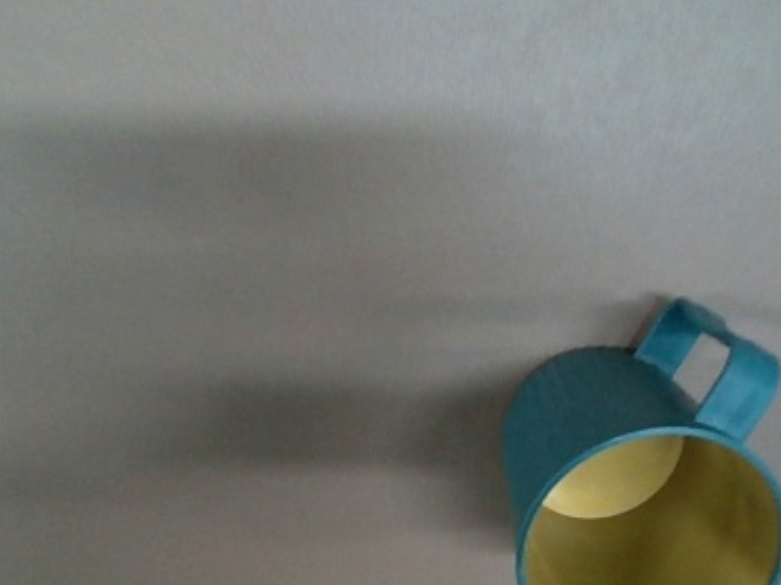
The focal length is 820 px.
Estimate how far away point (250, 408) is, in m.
0.331
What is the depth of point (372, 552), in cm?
35.2
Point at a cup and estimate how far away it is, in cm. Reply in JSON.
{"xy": [653, 524], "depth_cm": 31.9}
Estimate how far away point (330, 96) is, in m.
0.290
